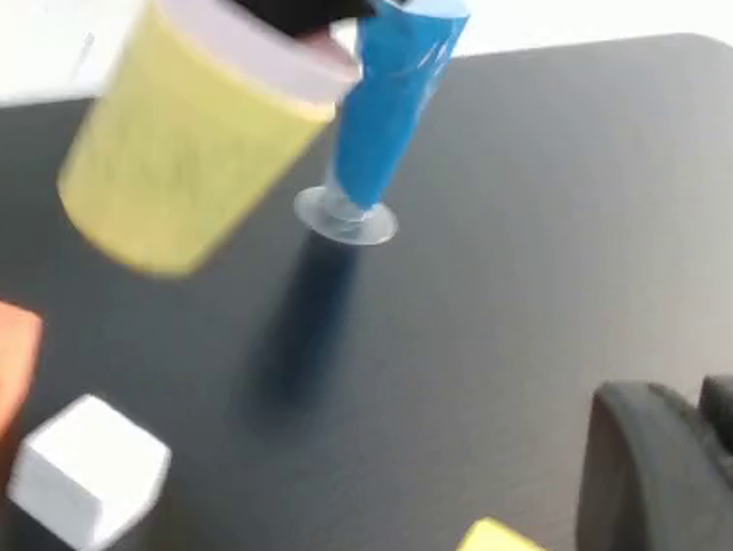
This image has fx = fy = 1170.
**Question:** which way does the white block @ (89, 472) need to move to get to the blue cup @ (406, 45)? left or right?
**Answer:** right

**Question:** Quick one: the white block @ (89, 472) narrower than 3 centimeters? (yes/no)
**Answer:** No

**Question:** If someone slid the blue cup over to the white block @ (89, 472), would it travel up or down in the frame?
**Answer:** down

